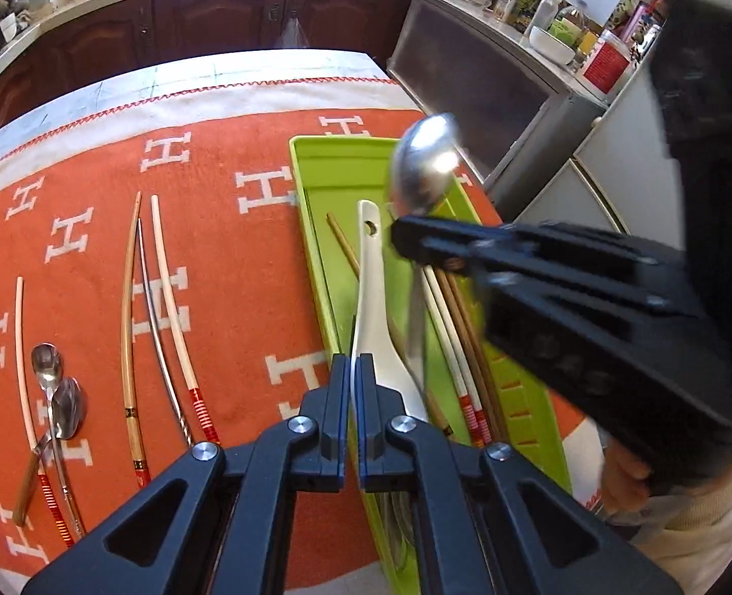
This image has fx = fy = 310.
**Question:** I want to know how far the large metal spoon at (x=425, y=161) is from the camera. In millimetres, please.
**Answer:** 133 millimetres.

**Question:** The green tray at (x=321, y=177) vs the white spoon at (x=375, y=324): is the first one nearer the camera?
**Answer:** Nope.

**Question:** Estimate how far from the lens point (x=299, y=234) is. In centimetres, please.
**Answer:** 21.1 centimetres.

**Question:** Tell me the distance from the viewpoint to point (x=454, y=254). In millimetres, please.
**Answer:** 109 millimetres.

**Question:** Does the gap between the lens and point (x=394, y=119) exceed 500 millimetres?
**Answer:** Nope.

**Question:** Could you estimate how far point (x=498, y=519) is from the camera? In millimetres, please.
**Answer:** 52 millimetres.

